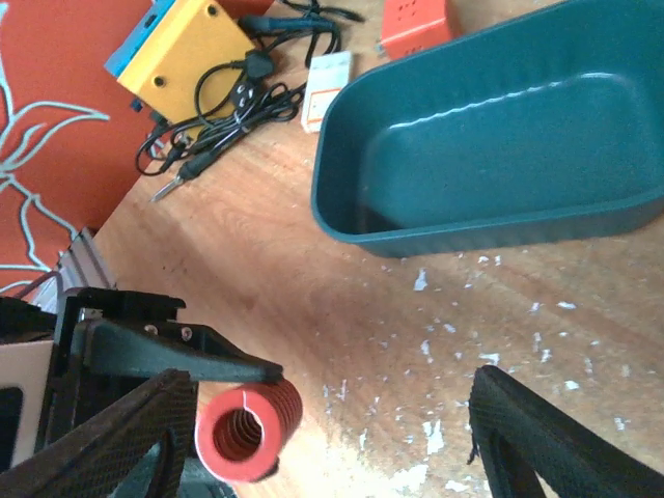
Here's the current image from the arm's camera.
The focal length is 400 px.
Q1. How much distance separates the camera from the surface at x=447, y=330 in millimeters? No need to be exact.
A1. 291 mm

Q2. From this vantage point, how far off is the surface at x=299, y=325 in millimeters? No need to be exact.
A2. 360 mm

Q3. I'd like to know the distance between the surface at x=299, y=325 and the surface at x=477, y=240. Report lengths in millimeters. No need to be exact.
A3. 172 mm

